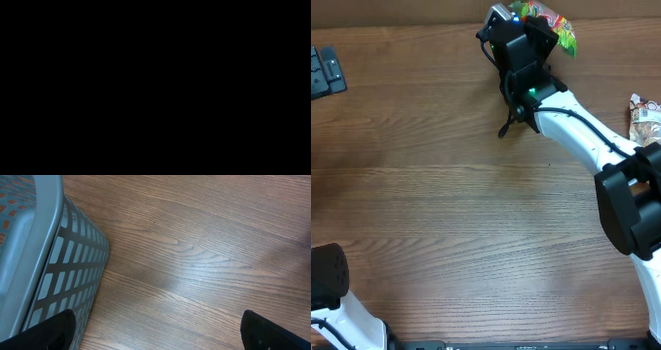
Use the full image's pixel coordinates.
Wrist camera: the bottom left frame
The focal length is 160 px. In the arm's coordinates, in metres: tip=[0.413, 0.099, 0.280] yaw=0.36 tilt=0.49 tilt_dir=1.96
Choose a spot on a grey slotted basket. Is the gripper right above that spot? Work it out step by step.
Grey slotted basket: pixel (44, 248)
Spot straight below the gripper: (157, 281)
Offset right in the image ≈ -0.094 m
Offset up in the image ≈ 0.046 m
Image right, in the arm's axes = (cos(yaw), sin(yaw)) = (cos(0.36), sin(0.36)) = (0.936, 0.352)
Image up, in the arm's axes = (-sin(yaw), cos(yaw)) = (-0.352, 0.936)
Move = offset right × image right + offset up × image up = -0.094 × (0.936, 0.352) + 0.046 × (-0.352, 0.936) = (-0.104, 0.010) m
New position = tip + move = (0.413, 0.099) + (-0.104, 0.010) = (0.309, 0.109) m
Length of the move = √((-0.104)² + 0.010²) = 0.104 m
Lined up (within 0.02 m)? 0.104 ≥ 0.02, so no
